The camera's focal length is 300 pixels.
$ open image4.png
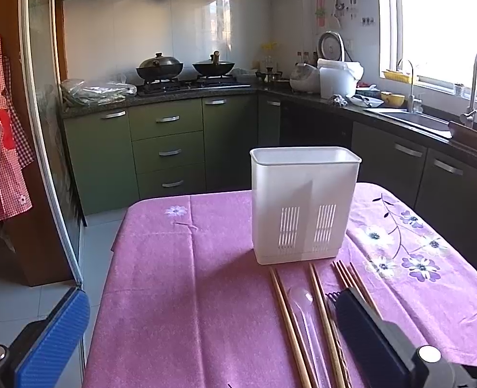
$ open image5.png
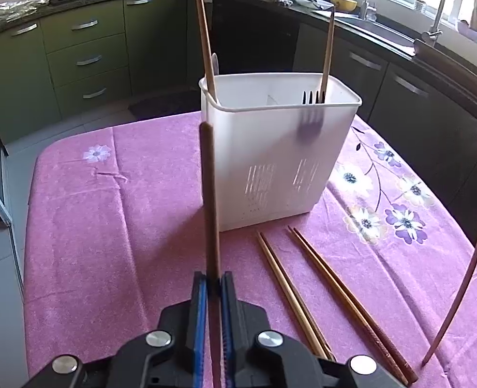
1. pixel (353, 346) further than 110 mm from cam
yep
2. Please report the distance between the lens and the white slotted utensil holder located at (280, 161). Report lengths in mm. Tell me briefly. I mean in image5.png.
About 274 mm.
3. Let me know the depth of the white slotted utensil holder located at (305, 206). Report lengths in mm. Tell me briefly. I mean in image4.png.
387 mm from the camera.
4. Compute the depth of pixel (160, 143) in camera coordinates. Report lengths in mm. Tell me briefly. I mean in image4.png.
Around 1828 mm.
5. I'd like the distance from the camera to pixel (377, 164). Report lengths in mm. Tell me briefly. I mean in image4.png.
1158 mm, roughly.
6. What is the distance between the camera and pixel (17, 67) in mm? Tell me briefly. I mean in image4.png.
Roughly 857 mm from the viewpoint.
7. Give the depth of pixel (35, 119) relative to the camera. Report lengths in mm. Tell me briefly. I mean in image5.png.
That's 1418 mm.
